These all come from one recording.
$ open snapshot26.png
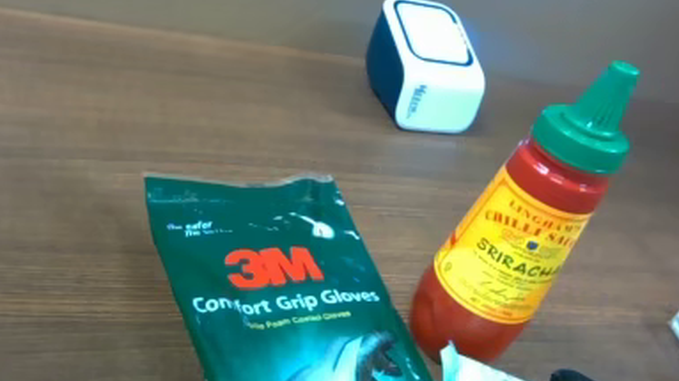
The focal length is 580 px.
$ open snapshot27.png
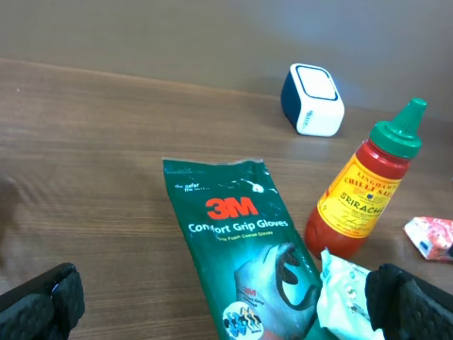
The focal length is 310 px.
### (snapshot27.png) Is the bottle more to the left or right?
Right

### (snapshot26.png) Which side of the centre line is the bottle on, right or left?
Right

